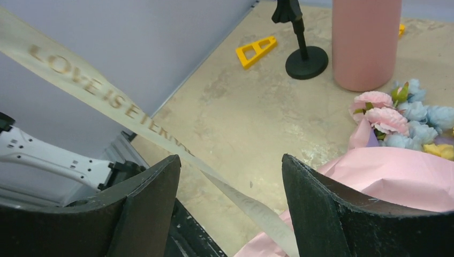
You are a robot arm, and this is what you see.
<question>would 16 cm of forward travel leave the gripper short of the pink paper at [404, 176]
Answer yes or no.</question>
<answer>No.</answer>
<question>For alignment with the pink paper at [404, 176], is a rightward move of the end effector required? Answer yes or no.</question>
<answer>Yes.</answer>
